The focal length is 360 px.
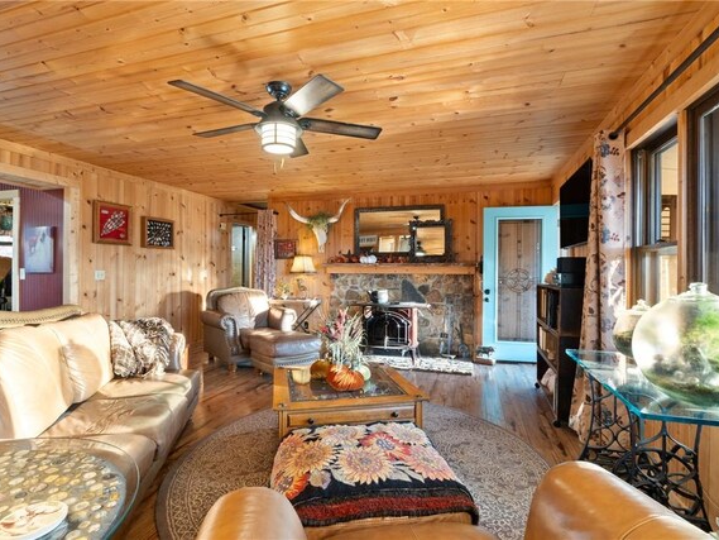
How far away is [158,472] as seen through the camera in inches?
83.8

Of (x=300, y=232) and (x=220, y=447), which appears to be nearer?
(x=220, y=447)

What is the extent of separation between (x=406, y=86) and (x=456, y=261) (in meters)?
3.24

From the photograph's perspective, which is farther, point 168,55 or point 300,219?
point 300,219

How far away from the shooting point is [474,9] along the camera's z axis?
1.62 meters

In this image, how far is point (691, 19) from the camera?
166 cm

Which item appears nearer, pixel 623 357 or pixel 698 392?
pixel 698 392

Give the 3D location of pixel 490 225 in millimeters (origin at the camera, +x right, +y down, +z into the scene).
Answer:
(1725, -580, 4748)

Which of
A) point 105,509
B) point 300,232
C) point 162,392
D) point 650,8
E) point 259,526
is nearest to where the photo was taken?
point 259,526

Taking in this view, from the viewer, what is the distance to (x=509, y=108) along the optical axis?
8.63ft

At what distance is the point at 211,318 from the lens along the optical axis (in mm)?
4424

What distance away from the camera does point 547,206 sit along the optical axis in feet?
15.1

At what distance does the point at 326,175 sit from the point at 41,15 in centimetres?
309

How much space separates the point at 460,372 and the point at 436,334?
949 mm

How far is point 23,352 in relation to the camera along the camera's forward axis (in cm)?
185

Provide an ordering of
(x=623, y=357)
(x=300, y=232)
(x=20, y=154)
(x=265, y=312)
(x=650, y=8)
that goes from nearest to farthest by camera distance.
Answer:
(x=650, y=8) → (x=623, y=357) → (x=20, y=154) → (x=265, y=312) → (x=300, y=232)

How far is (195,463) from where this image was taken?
2255 mm

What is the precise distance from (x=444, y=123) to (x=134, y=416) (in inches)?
114

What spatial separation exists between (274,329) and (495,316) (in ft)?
9.48

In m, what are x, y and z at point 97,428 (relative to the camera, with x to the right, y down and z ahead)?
(-1.35, 0.81, 1.87)

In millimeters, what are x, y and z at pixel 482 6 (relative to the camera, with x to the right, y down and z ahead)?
(543, -1163, 1603)

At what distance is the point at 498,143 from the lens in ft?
11.1

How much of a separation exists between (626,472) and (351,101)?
271 cm
